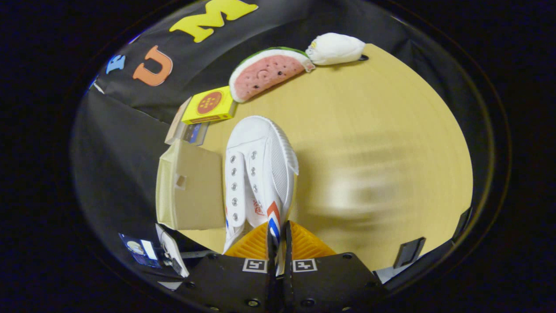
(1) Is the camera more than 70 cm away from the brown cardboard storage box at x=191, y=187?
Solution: Nope
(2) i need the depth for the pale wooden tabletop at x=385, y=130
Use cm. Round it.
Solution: 23 cm
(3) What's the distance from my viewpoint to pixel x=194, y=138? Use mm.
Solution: 566 mm
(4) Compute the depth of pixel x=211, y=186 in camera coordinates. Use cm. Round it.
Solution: 37 cm
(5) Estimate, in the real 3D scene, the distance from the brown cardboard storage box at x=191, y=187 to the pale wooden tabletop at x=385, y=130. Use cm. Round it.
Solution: 47 cm
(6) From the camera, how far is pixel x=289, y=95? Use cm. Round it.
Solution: 40 cm
